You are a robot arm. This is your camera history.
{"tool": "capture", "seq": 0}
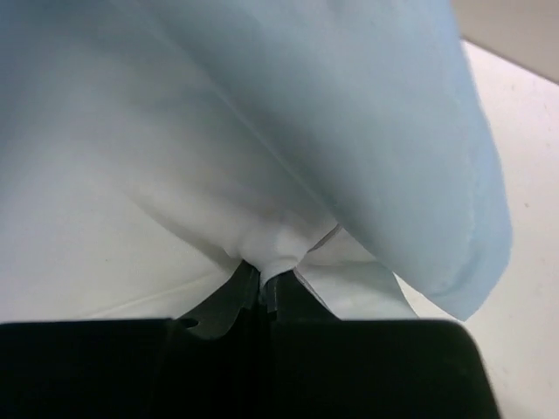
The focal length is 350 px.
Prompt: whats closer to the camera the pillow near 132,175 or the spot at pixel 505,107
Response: pillow near 132,175

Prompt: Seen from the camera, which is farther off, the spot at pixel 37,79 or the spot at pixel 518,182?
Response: spot at pixel 518,182

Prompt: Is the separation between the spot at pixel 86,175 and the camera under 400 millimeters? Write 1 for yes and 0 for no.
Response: 1

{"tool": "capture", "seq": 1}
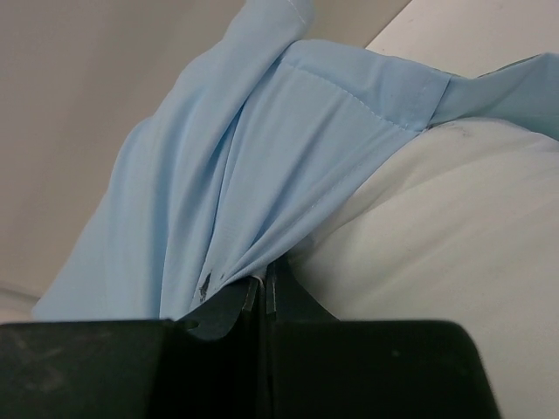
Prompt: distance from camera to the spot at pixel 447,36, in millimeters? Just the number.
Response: 371

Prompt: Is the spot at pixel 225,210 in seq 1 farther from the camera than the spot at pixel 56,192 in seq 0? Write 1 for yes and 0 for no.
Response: 0

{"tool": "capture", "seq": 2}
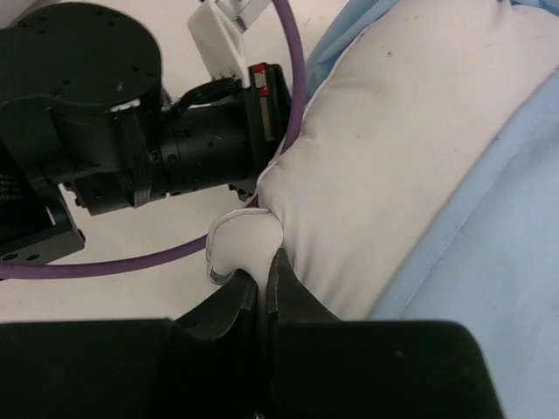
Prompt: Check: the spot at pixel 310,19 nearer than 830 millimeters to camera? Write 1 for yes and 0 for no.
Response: 1

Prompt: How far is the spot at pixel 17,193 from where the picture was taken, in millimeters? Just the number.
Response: 167

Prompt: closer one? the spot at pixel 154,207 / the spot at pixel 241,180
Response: spot at pixel 241,180

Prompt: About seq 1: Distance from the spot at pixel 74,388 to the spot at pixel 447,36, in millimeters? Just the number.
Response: 445

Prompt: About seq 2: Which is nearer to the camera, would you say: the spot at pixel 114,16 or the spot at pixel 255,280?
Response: spot at pixel 255,280

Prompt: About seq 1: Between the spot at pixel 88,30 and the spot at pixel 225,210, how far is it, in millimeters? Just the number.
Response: 416

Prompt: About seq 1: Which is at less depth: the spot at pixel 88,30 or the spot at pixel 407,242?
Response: spot at pixel 407,242

